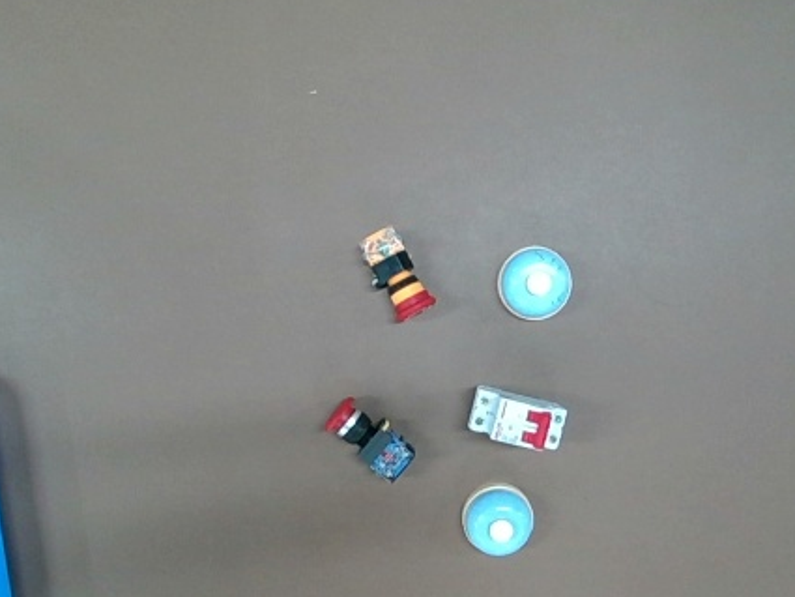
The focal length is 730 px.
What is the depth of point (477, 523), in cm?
63.0
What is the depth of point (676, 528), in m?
0.668
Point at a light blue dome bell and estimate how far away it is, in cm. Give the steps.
Pixel: (534, 276)
Edges: (498, 282), (571, 282)
Span in the image = 571 - 498 = 73 px
Physical span ≈ 6.1 cm
Depth = focal length · physical span / span in the image = 730 · 6.1 / 73 = 61.0 cm
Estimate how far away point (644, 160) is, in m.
0.637
